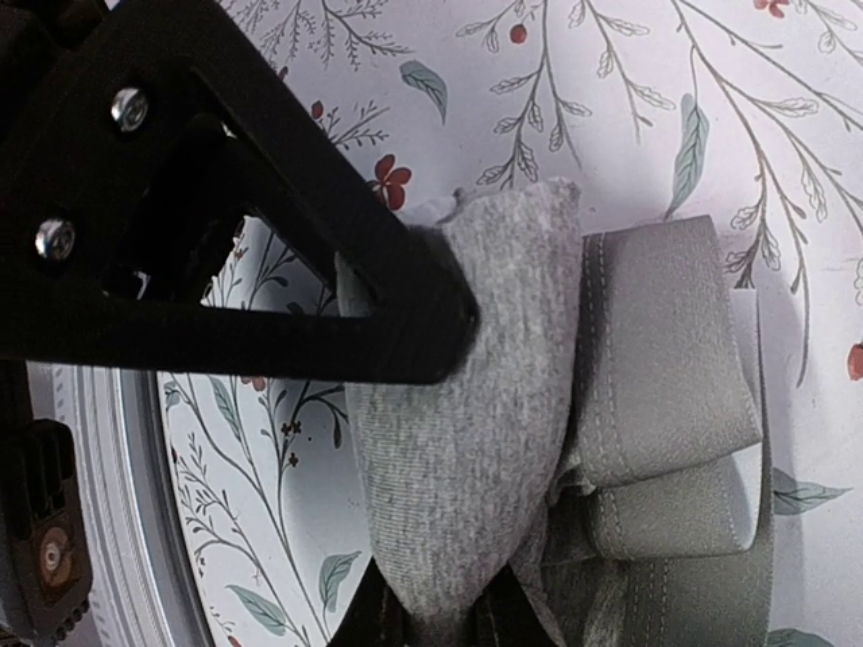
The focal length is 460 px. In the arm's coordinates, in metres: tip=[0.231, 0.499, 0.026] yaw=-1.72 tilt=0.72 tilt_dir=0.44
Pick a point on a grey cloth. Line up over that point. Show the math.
Grey cloth: at (456, 454)
Where the gripper would land: (439, 555)
Error right in the image ≈ 0.015 m
Error up in the image ≈ 0.028 m
Image right, in the arm's axes = (cos(yaw), sin(yaw)) = (cos(-1.72), sin(-1.72)) = (-0.149, -0.989)
Image up, in the arm's axes = (-sin(yaw), cos(yaw)) = (0.989, -0.149)
Move = error right × image right + error up × image up = 0.015 × (-0.149, -0.989) + 0.028 × (0.989, -0.149) = (0.025, -0.019) m
New position = tip + move = (0.231, 0.499) + (0.025, -0.019) = (0.256, 0.480) m
Distance to move = √(0.025² + (-0.019)²) = 0.031 m
Lined up already (within 0.02 m)? 0.031 ≥ 0.02, so no
